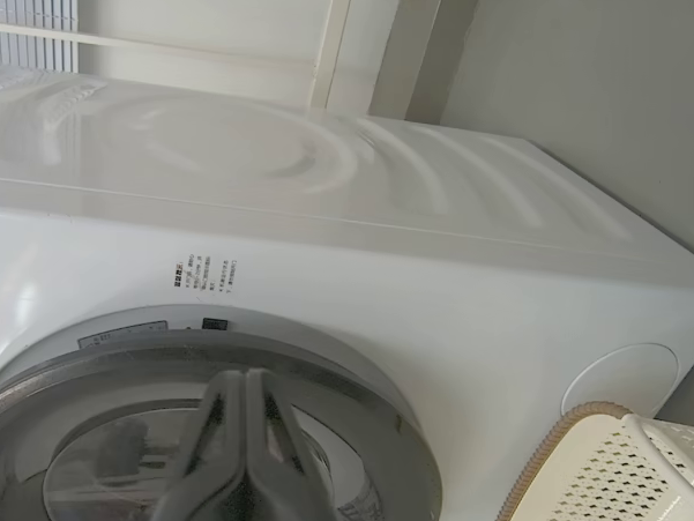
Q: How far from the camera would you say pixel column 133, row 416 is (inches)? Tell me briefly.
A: Pixel column 133, row 416 has a depth from the camera of 18.4 inches.
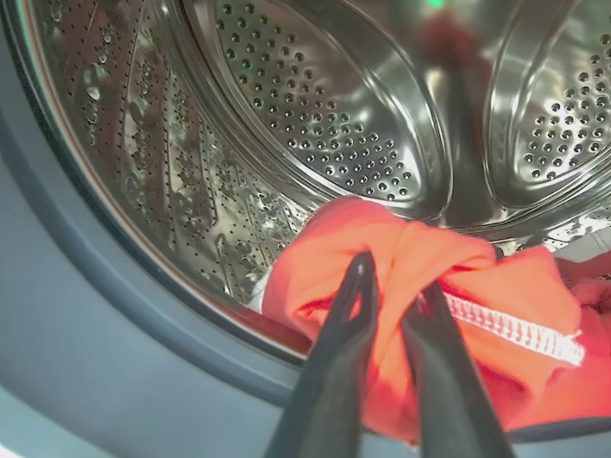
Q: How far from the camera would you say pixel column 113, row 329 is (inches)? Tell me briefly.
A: Pixel column 113, row 329 has a depth from the camera of 7.5 inches.
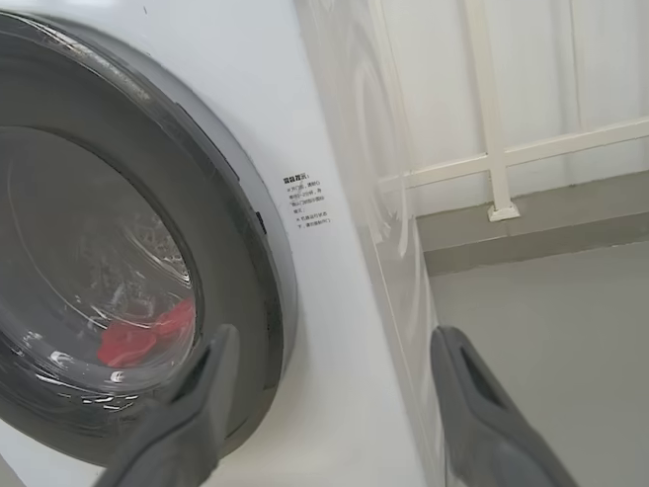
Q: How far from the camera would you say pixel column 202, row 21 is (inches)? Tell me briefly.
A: Pixel column 202, row 21 has a depth from the camera of 14.8 inches.
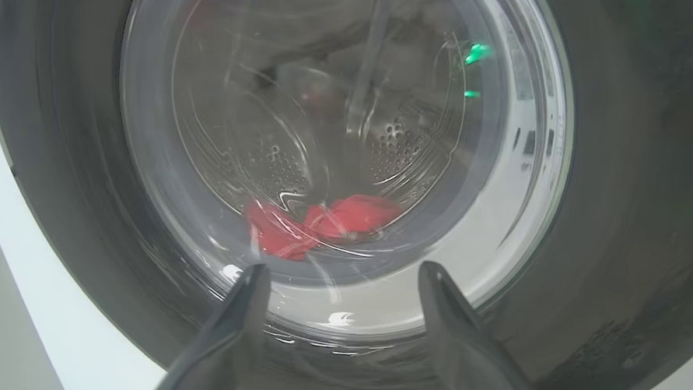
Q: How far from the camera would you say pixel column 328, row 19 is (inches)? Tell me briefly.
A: Pixel column 328, row 19 has a depth from the camera of 12.5 inches.
